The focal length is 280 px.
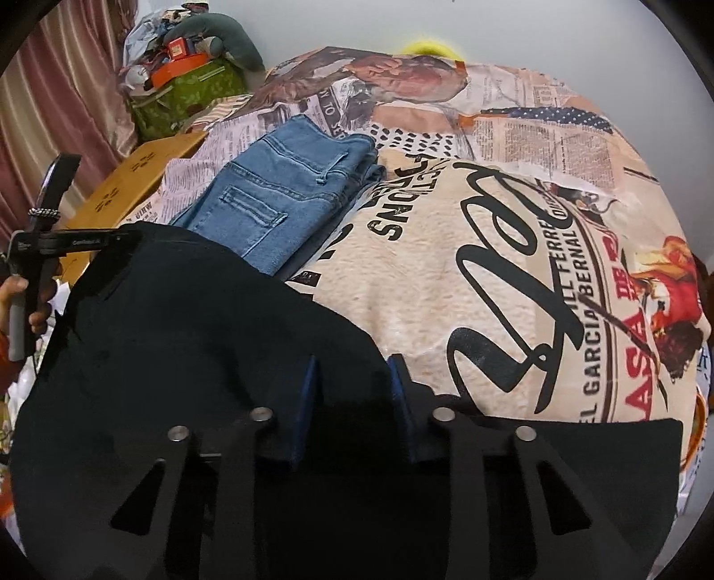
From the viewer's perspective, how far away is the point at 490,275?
134 mm

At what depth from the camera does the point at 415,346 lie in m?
0.124

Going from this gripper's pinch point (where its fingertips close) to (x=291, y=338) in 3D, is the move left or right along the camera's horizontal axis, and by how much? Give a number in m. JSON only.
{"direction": "left", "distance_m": 0.029}

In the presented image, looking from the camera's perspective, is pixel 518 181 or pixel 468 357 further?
pixel 518 181

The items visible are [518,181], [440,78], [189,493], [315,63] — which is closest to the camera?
[189,493]

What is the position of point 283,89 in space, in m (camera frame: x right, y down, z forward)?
(-0.113, -0.358, 0.370)

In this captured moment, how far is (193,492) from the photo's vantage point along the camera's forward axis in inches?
1.93

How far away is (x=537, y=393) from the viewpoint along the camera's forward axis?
0.107 meters

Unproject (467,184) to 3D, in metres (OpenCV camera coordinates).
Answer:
(0.094, -0.088, 0.191)

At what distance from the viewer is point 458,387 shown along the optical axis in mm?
115

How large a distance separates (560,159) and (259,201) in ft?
1.163

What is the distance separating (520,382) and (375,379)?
7.2 cm

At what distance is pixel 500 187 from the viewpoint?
180 millimetres

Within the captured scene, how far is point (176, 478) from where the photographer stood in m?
0.047

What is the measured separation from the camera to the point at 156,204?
321 mm

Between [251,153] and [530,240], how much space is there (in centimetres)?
31.9

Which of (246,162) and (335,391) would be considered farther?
(246,162)

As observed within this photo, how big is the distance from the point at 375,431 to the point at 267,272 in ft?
0.492

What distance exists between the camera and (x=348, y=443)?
0.330ft

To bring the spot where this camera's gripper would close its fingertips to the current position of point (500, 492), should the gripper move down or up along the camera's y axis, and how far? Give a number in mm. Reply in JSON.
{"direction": "down", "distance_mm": 19}

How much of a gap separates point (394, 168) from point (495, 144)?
5.53 inches

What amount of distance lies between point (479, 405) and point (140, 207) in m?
0.474

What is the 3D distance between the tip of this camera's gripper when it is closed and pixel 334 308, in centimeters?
3.3

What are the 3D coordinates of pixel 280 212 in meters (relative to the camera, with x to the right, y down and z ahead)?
(-0.066, -0.081, 0.255)

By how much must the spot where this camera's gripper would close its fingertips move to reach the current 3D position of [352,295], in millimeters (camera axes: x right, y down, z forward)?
(1, -37, 13)

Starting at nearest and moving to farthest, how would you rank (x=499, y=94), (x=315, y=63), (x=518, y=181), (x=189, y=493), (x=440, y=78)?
(x=189, y=493), (x=518, y=181), (x=499, y=94), (x=440, y=78), (x=315, y=63)

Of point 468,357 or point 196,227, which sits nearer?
point 468,357
